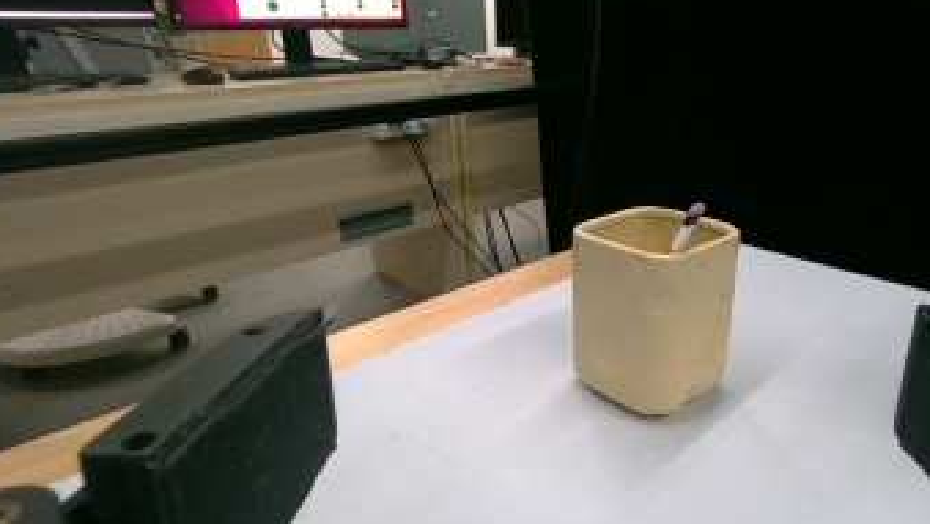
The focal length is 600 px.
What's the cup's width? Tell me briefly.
Something like 9.5 cm.
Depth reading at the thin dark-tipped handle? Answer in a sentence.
I'd estimate 31.0 cm.
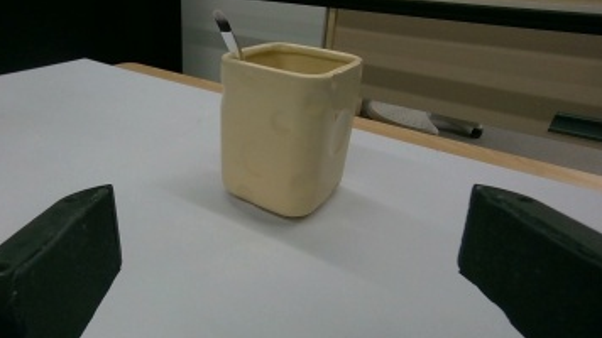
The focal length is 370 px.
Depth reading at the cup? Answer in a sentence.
I'd estimate 23.0 cm.
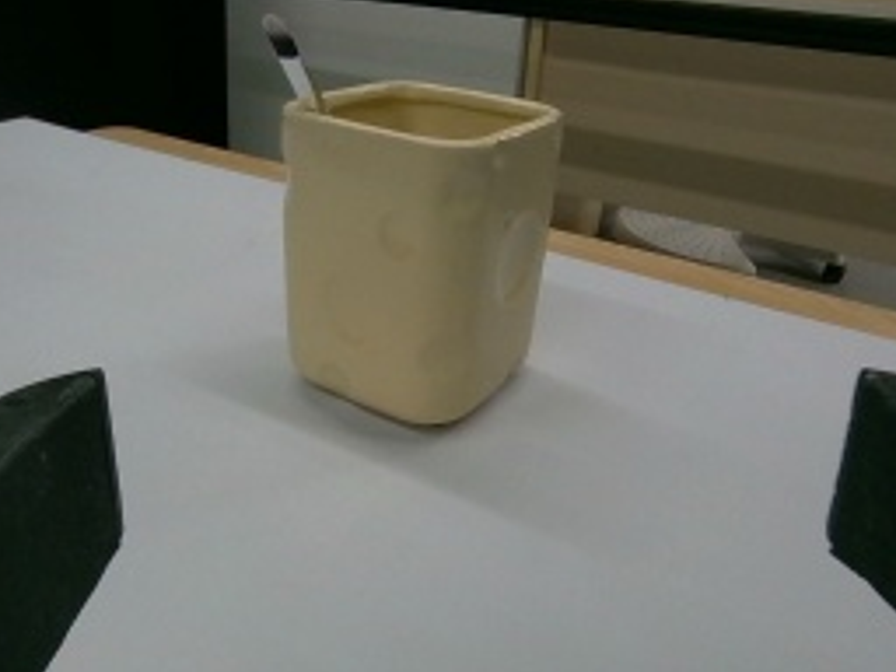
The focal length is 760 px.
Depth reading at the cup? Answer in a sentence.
I'd estimate 24.3 cm.
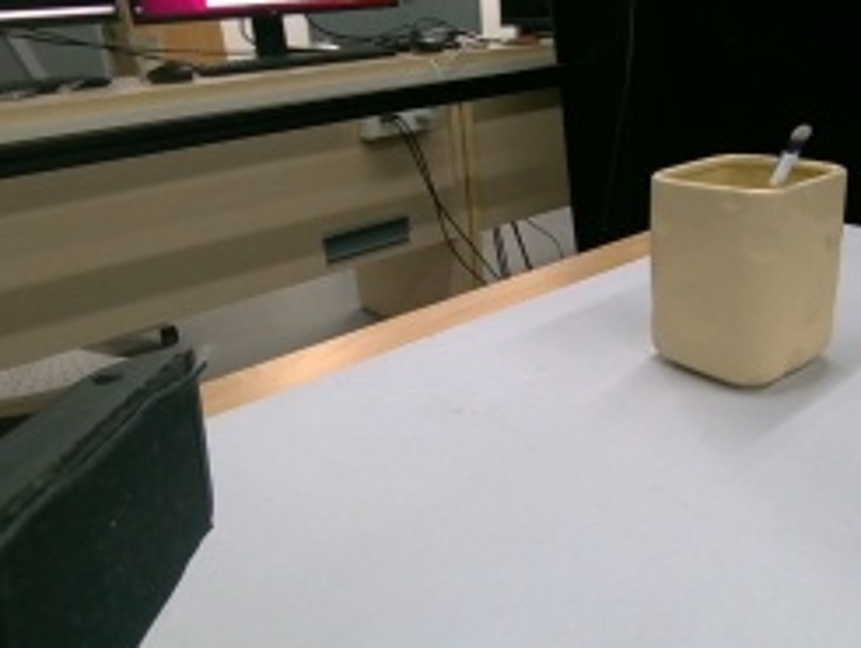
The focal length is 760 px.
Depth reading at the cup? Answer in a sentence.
I'd estimate 37.5 cm.
